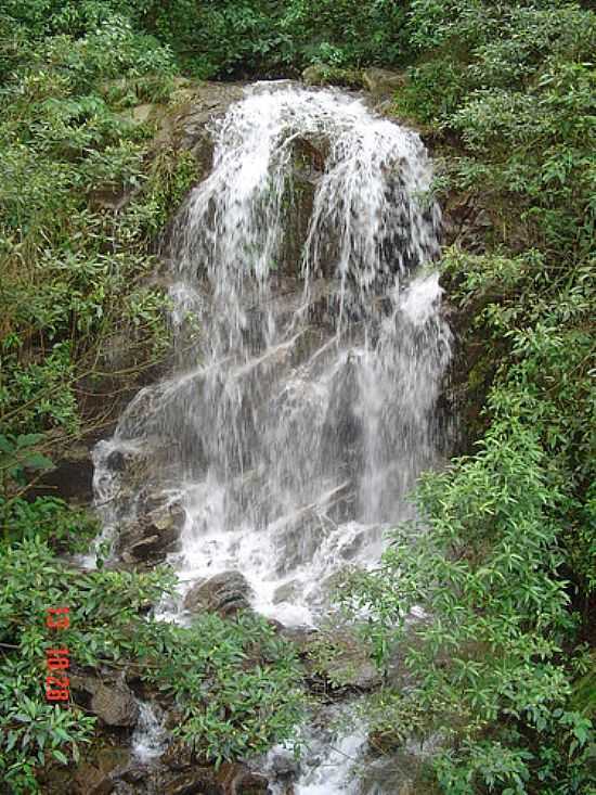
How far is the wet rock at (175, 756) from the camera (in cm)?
487.1
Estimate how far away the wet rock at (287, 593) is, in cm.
643.4
